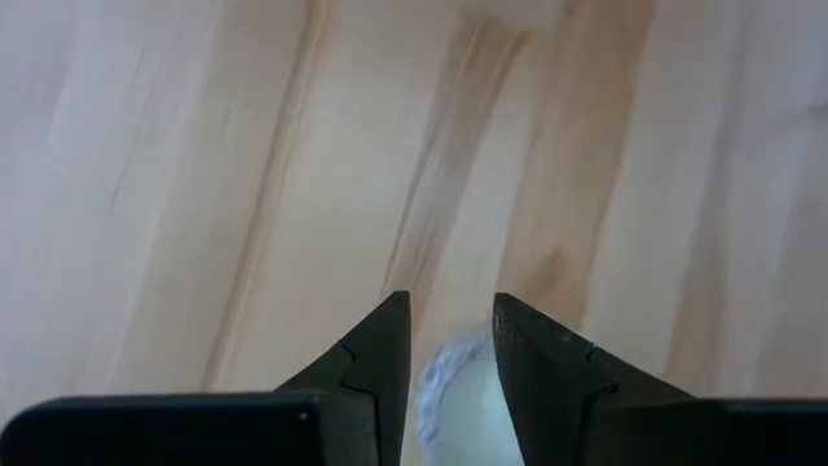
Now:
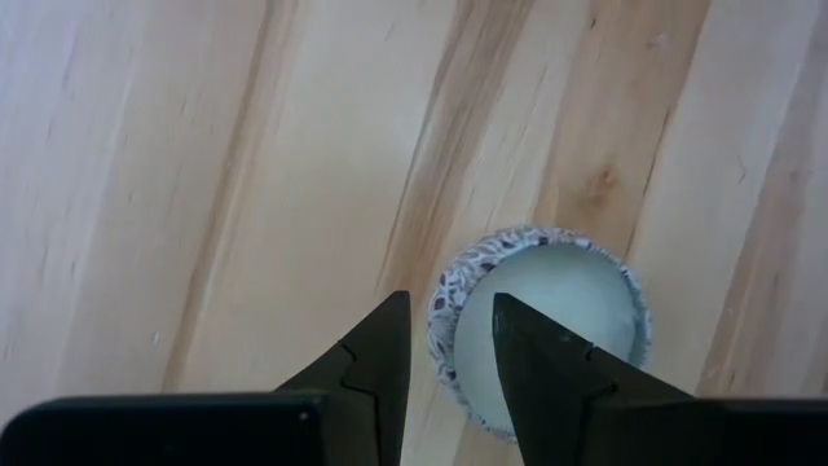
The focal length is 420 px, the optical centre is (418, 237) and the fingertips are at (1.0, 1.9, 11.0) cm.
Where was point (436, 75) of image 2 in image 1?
[416, 170]
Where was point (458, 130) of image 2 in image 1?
[434, 218]
